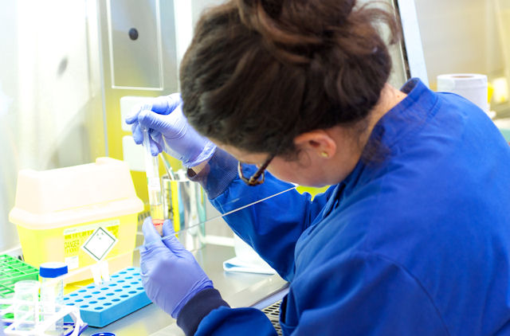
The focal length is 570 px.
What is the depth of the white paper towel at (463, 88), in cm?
210.4
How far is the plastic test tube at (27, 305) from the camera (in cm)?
109.4
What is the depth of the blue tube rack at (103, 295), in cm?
134.9
